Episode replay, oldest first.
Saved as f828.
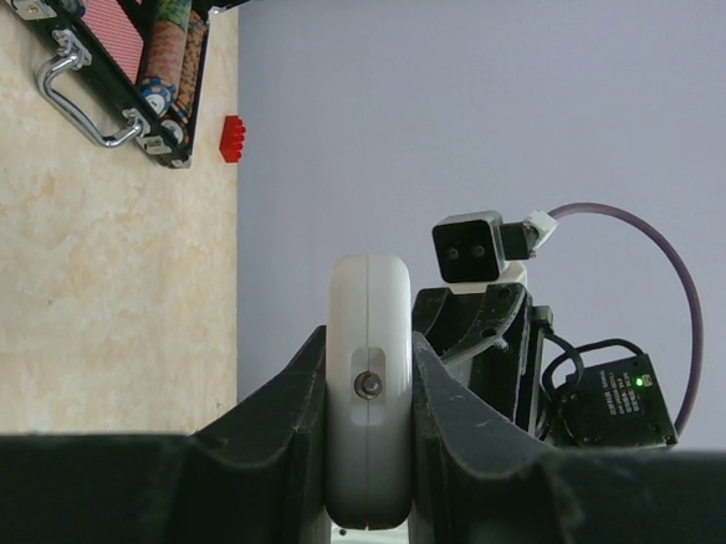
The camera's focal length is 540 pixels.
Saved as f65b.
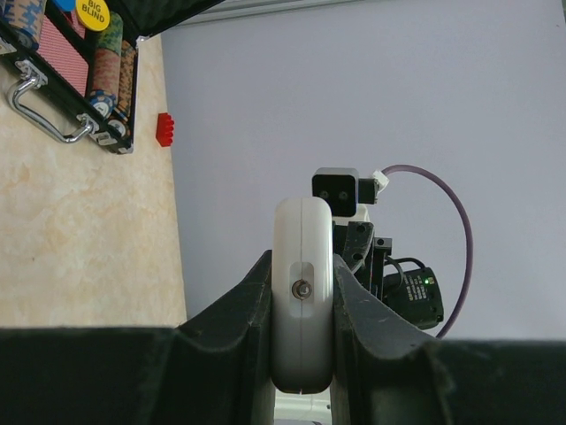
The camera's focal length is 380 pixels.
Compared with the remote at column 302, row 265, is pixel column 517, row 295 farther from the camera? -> Yes
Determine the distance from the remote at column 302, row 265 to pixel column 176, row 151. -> It's about 0.849 m.
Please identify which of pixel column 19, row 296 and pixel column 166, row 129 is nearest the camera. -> Pixel column 19, row 296 sits closer.
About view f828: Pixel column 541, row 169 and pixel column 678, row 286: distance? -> Around 0.277 m, point to point.
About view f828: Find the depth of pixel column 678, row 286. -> Close to 0.819 m.
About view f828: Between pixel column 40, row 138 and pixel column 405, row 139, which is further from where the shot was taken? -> The more distant is pixel column 405, row 139.
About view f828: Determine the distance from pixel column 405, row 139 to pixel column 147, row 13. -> Estimated: 0.452 m.
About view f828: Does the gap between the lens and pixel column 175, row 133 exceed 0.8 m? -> No
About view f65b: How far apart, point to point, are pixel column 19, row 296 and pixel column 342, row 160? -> 0.653 m or so.
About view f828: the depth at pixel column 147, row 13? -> Looks like 0.525 m.
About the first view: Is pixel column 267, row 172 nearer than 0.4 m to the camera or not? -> No
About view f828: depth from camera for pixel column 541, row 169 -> It's 0.852 m away.
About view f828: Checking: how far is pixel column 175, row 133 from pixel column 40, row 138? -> Close to 0.183 m.
